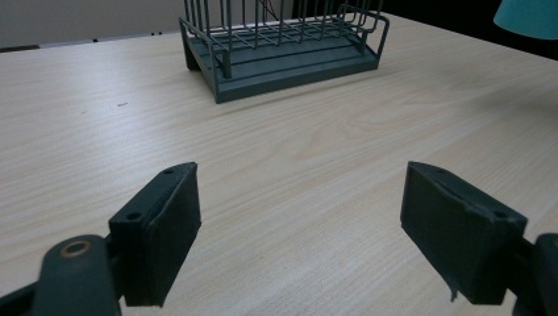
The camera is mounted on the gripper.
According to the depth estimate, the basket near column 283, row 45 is 0.35 meters from the camera.
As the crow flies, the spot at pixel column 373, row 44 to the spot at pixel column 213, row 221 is 0.44 meters.
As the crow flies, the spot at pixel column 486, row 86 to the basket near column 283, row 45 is 0.27 meters.
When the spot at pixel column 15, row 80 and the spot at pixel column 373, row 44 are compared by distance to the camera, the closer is the spot at pixel column 15, row 80.
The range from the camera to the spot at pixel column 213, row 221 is 0.17 meters.
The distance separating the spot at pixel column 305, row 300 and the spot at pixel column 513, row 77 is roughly 0.46 meters.
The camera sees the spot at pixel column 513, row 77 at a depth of 0.41 meters.
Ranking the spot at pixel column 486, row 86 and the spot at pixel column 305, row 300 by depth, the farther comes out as the spot at pixel column 486, row 86.
